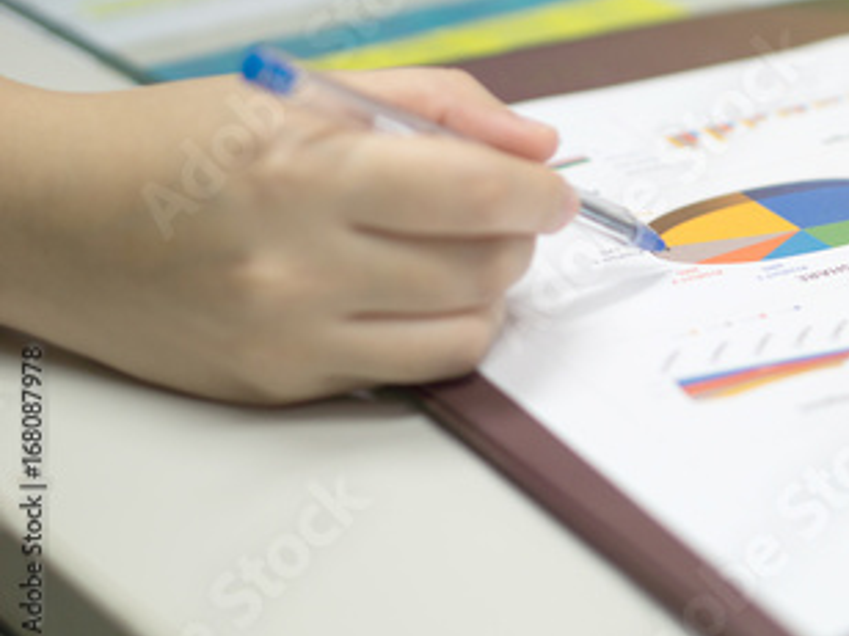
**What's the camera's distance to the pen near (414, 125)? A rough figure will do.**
26 in

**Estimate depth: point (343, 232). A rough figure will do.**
25 in

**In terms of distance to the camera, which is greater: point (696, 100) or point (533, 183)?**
point (696, 100)

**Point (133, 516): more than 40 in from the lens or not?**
nope

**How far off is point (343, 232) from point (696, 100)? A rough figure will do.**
7 in

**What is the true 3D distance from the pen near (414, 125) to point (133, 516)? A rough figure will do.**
5 in

